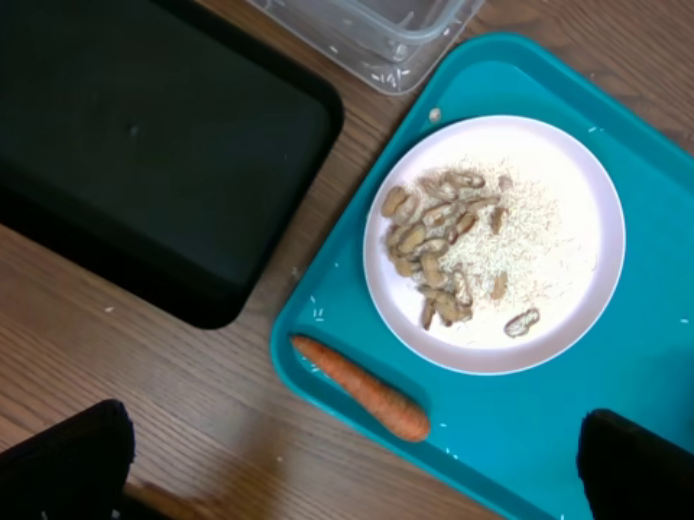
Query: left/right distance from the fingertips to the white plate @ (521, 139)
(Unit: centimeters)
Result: 11.6 cm to the right
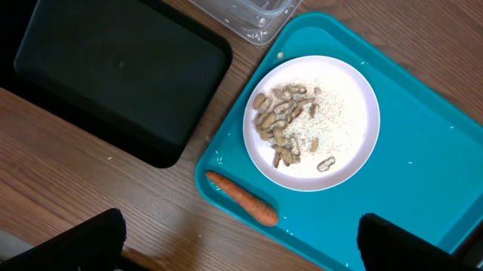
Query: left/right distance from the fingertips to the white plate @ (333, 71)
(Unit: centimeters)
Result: 12.3 cm to the right
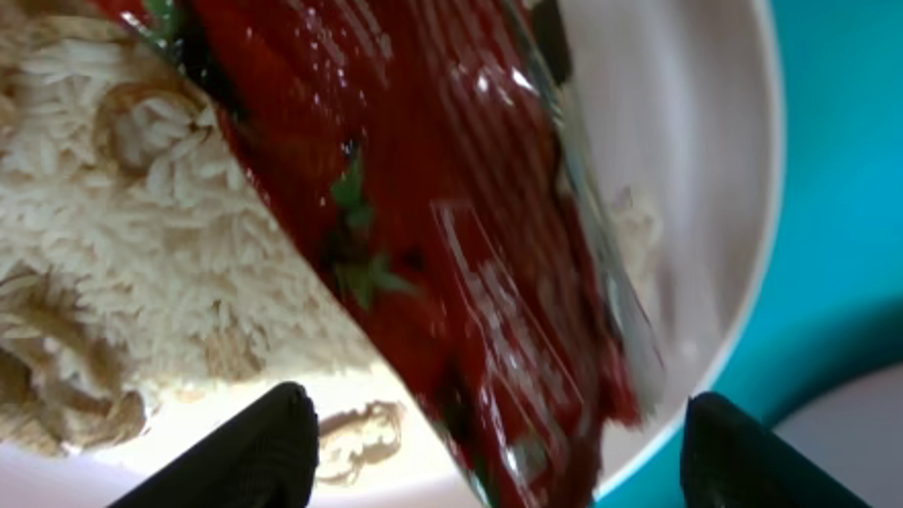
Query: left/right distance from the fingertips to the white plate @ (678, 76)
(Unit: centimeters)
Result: 2.7 cm to the right
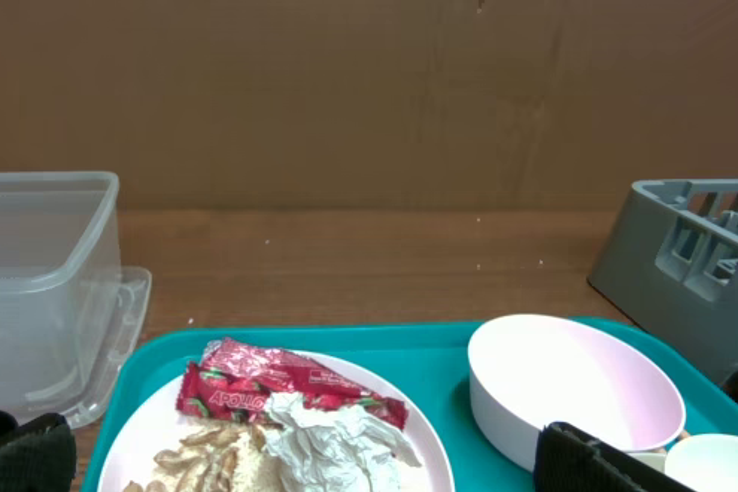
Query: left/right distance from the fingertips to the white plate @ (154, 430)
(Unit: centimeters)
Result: 9.3 cm to the left
